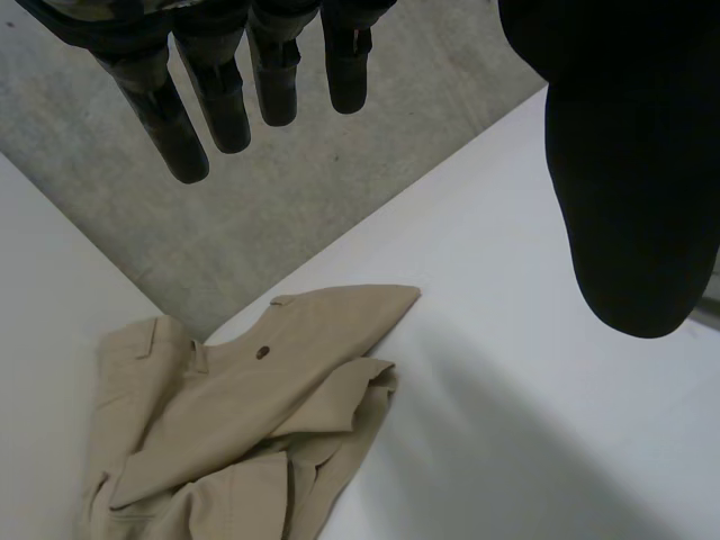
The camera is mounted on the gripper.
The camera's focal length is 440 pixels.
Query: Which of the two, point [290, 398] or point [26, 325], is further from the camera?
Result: point [26, 325]
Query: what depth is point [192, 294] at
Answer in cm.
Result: 68.9 centimeters
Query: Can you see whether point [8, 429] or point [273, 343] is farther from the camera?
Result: point [273, 343]
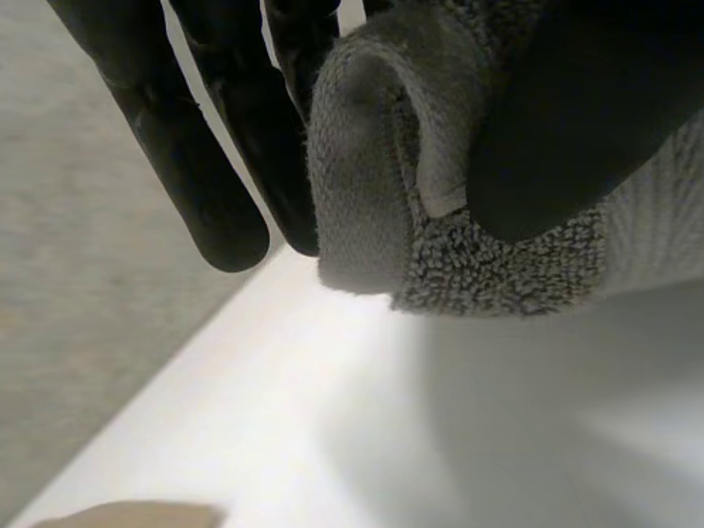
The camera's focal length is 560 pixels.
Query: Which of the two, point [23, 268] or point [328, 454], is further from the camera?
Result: point [23, 268]
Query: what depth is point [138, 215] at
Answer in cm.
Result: 59.1 centimeters
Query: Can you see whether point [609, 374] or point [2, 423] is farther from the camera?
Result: point [2, 423]
